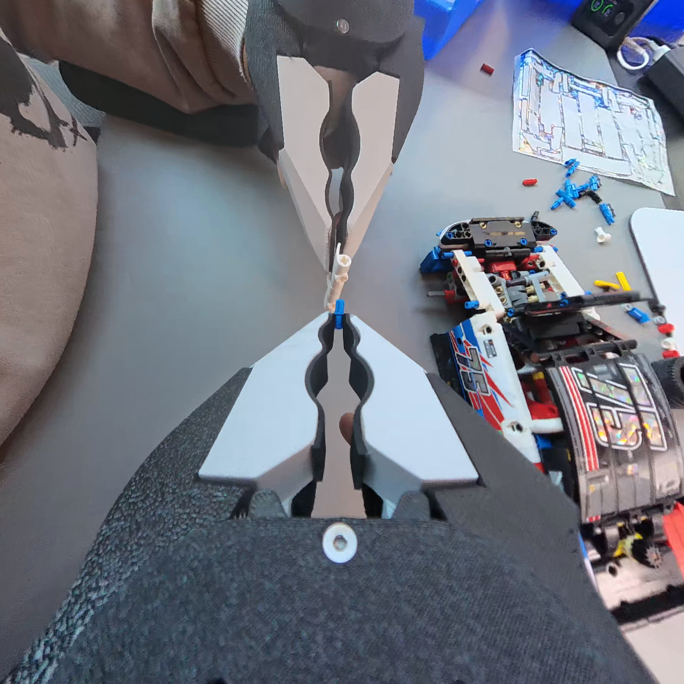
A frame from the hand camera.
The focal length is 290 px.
Query: Let me know the depth of the blue bin seen at column 444, row 29. Answer in a sentence.
Result: The estimated depth of the blue bin seen at column 444, row 29 from the camera is 29.8 cm.
Query: Let me know the depth of point column 244, row 602. Answer in a sentence.
Result: The estimated depth of point column 244, row 602 from the camera is 4.3 cm.
Query: Let me know the depth of point column 299, row 13. Answer in a sentence.
Result: The estimated depth of point column 299, row 13 from the camera is 13.2 cm.
